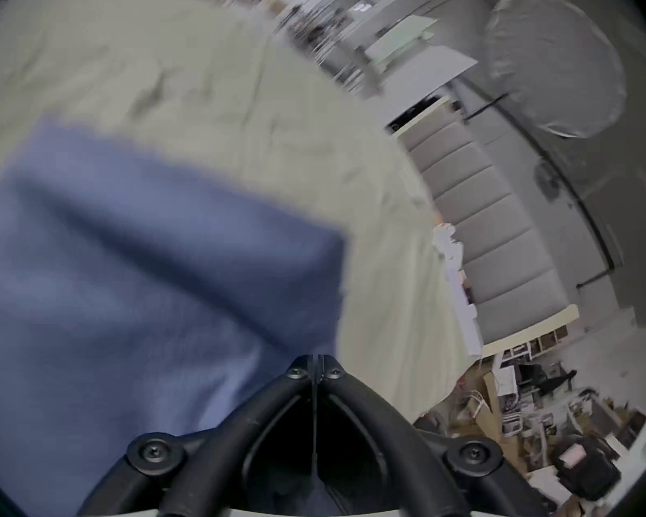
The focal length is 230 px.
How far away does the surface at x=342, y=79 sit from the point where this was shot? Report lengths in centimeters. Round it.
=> 377
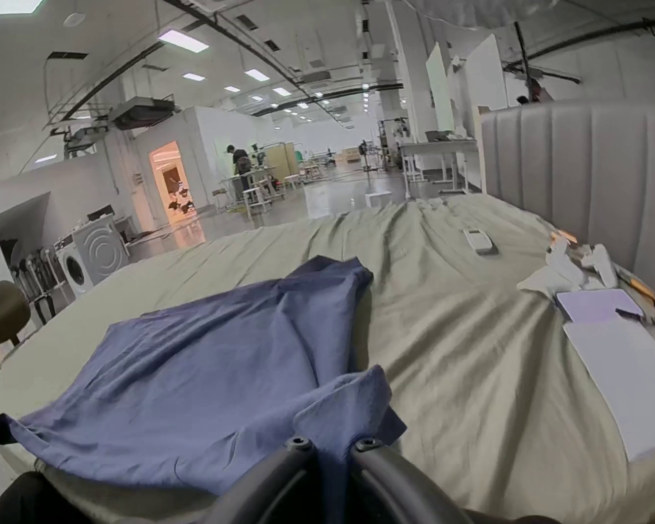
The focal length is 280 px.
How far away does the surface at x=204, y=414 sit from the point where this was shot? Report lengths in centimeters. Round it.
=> 29
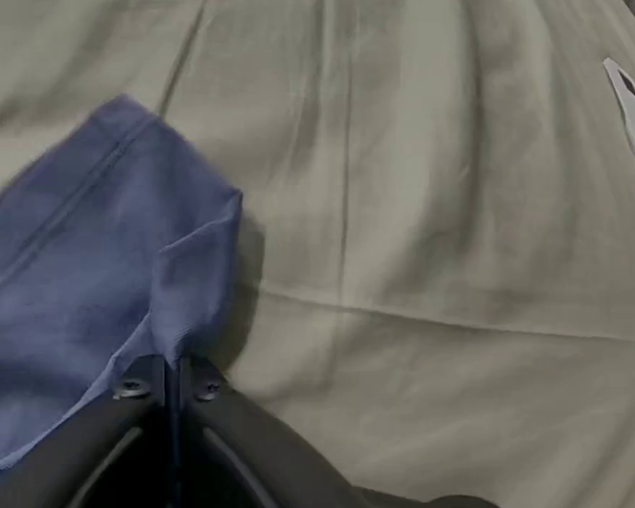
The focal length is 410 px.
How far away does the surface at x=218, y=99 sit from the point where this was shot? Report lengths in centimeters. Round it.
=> 14
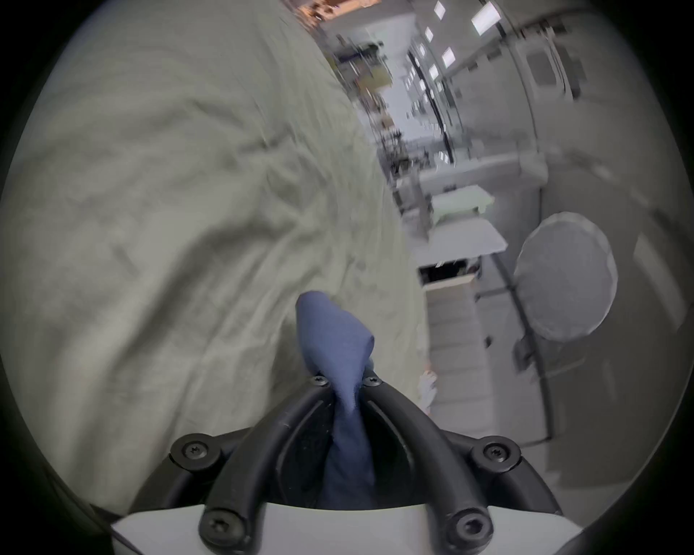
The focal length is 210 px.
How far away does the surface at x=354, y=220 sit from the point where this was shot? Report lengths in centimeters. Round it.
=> 37
